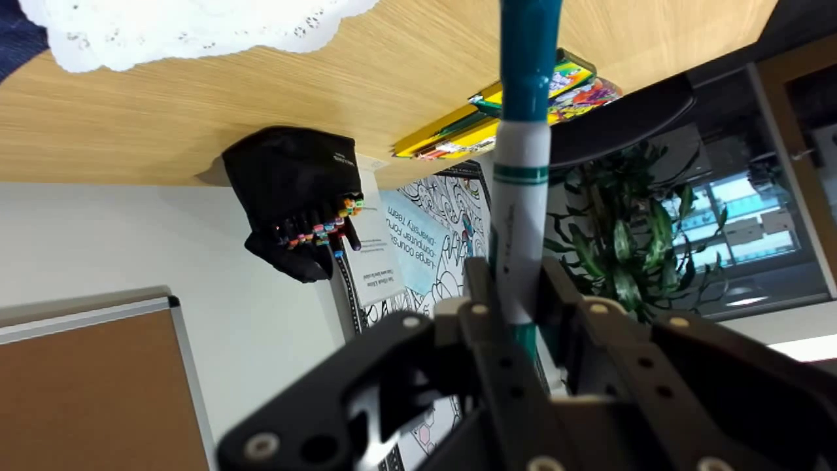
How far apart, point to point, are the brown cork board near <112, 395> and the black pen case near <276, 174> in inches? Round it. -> 15 inches
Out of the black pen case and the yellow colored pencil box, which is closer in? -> The black pen case
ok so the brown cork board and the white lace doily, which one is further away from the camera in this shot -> The brown cork board
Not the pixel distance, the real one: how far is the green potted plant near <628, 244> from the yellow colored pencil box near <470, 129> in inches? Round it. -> 65 inches
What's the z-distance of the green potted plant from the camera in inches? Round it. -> 89 inches
